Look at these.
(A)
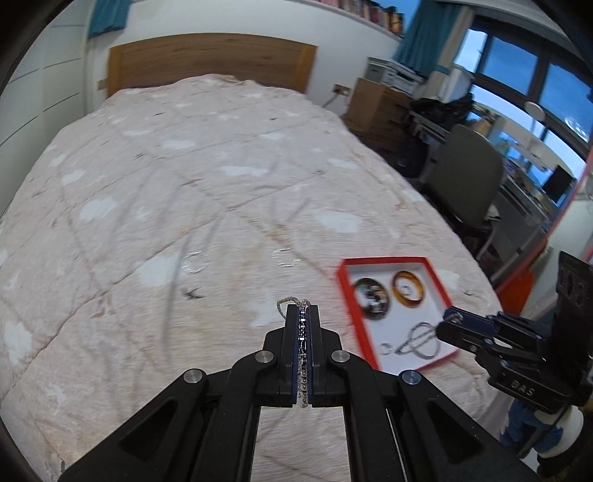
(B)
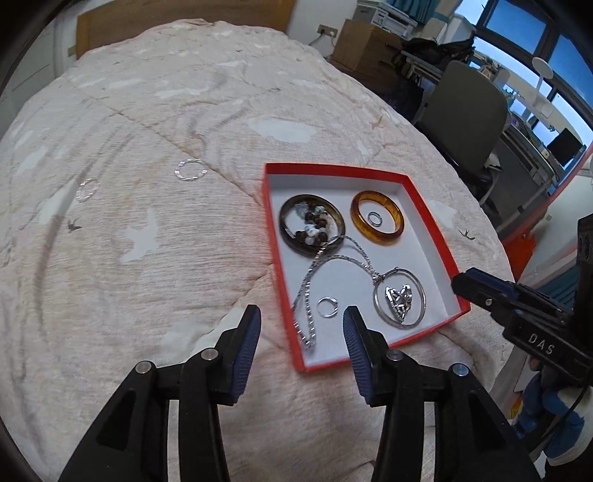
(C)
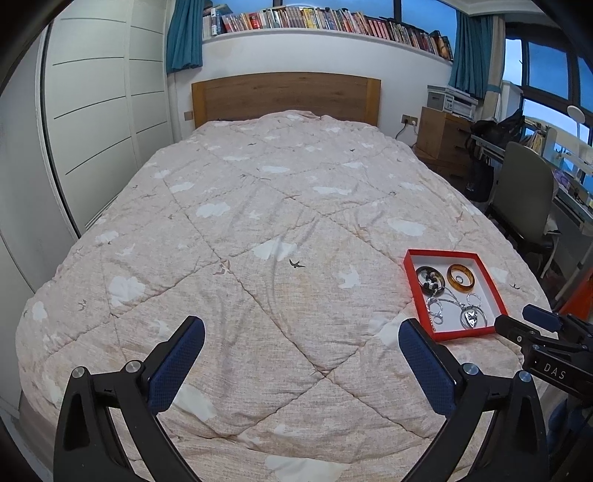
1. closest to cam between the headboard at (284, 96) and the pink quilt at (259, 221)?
the pink quilt
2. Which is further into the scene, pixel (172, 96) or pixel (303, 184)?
pixel (172, 96)
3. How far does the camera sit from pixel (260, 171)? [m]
0.827 metres
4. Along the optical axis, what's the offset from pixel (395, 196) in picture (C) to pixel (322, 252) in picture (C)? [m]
-0.237 metres
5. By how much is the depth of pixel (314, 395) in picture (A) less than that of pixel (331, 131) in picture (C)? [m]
1.209 metres
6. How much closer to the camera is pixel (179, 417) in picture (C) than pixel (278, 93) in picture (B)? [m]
0.209 metres
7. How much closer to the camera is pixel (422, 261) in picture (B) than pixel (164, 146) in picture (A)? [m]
0.292 metres
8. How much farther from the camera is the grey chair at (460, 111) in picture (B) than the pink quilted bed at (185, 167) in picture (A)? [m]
0.177 metres
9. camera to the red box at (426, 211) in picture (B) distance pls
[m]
0.264 metres
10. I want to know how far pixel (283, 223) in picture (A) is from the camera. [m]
0.435 metres
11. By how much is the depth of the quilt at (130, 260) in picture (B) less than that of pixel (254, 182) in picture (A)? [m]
0.344 metres
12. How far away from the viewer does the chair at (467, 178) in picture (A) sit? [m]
0.884 metres
